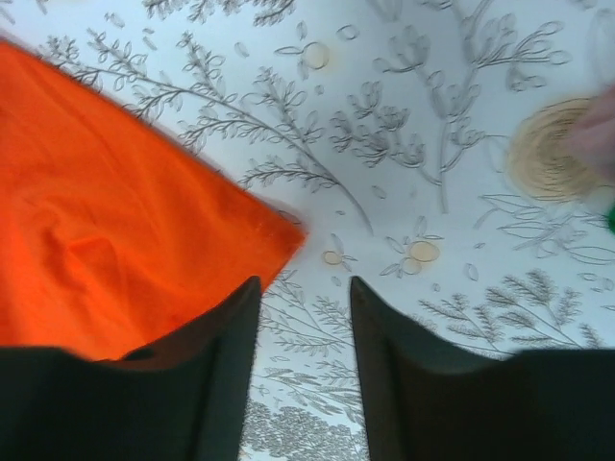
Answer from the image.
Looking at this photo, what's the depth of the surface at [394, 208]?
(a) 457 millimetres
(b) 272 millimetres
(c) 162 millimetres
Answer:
c
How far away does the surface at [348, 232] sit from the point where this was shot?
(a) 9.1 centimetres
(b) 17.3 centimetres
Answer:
b
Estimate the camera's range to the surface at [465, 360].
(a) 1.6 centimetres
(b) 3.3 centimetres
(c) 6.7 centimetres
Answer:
c
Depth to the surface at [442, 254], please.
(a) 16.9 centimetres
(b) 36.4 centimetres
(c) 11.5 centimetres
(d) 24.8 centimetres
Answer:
a
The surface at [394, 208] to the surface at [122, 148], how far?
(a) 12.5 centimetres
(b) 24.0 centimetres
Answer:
a
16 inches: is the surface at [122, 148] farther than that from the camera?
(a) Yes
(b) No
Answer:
b
